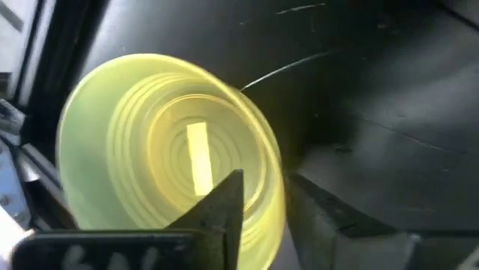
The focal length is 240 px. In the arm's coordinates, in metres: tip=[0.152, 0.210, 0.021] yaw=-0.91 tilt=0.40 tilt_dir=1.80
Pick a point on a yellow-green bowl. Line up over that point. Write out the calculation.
Yellow-green bowl: at (161, 172)
Going straight down, the gripper lands at: (274, 166)
Error right in the image: about -0.070 m
Error up in the image: about -0.010 m
Image right, in the arm's axes = (cos(yaw), sin(yaw)) = (cos(-0.91), sin(-0.91)) = (0.614, -0.790)
Image up, in the arm's axes = (-sin(yaw), cos(yaw)) = (0.790, 0.614)
Move = error right * image right + error up * image up = -0.070 * (0.614, -0.790) + (-0.010) * (0.790, 0.614) = (-0.051, 0.049) m
New position = tip + move = (0.152, 0.210) + (-0.051, 0.049) = (0.101, 0.259) m
Length of the move = sqrt((-0.051)^2 + 0.049^2) = 0.071 m
Lined up before the move (within 0.02 m)? 0.071 >= 0.02, so no
